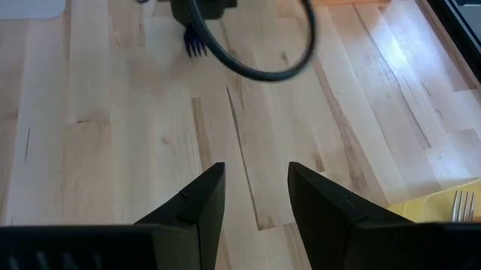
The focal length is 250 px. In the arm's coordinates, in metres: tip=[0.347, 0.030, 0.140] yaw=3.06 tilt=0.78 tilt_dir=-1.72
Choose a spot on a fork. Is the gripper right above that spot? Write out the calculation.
Fork: pixel (461, 212)
Going straight down, the gripper lands at: (241, 213)
Gap right in the image ≈ 0.242 m
Gap up in the image ≈ 0.002 m
Image right, in the arm's axes = (cos(yaw), sin(yaw)) = (cos(3.06), sin(3.06)) = (-0.997, 0.082)
Image up, in the arm's axes = (-sin(yaw), cos(yaw)) = (-0.082, -0.997)
Move = gap right × image right + gap up × image up = 0.242 × (-0.997, 0.082) + 0.002 × (-0.082, -0.997) = (-0.241, 0.018) m
Target = tip + move = (0.347, 0.030) + (-0.241, 0.018) = (0.106, 0.048) m
Length of the move = √((-0.241)² + 0.018²) = 0.242 m
Lined up (within 0.02 m)? 0.242 ≥ 0.02, so no
